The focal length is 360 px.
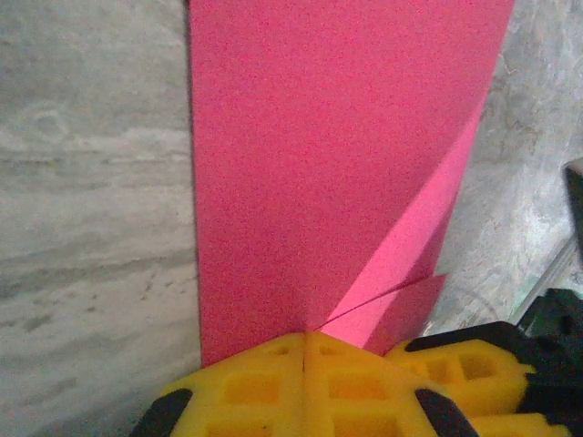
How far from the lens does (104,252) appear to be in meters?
0.050

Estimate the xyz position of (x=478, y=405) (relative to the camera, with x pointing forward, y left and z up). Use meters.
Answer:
(0.106, -0.055, -0.056)

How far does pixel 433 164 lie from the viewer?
11.0cm

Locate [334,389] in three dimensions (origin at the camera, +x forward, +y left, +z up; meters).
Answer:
(0.071, -0.008, -0.034)

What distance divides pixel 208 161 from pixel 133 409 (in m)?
0.046

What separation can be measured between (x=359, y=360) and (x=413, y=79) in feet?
0.220

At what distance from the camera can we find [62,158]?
43mm

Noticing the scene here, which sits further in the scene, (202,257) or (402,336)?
(402,336)

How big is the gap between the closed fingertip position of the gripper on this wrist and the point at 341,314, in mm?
17

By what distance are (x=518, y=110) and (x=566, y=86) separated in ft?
0.234

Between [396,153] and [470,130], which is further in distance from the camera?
[470,130]

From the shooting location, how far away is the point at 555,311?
12.7cm

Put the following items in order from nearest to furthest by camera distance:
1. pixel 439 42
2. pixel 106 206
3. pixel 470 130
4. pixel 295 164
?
1. pixel 106 206
2. pixel 295 164
3. pixel 439 42
4. pixel 470 130

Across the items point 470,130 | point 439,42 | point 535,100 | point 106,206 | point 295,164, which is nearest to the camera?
point 106,206

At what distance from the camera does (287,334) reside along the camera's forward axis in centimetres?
8.7

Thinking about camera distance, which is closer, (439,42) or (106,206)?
(106,206)

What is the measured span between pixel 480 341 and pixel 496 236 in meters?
0.094

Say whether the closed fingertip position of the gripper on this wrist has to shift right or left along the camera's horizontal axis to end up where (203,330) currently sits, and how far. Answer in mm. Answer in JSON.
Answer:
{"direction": "left", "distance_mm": 19}

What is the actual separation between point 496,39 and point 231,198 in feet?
0.349

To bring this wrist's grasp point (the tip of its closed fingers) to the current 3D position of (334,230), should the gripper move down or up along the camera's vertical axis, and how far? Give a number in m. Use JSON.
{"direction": "up", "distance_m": 0.032}

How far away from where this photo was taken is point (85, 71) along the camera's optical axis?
0.042 m

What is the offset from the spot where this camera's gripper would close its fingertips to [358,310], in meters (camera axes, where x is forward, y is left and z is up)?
(0.015, -0.018, 0.007)

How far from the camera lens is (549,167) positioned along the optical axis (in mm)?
236

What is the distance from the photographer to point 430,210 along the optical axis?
12.1cm

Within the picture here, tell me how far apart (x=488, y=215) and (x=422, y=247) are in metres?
0.070

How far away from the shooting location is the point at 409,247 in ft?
0.389

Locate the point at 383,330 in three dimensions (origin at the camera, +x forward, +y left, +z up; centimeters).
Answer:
(12.6, -3.1, -4.0)
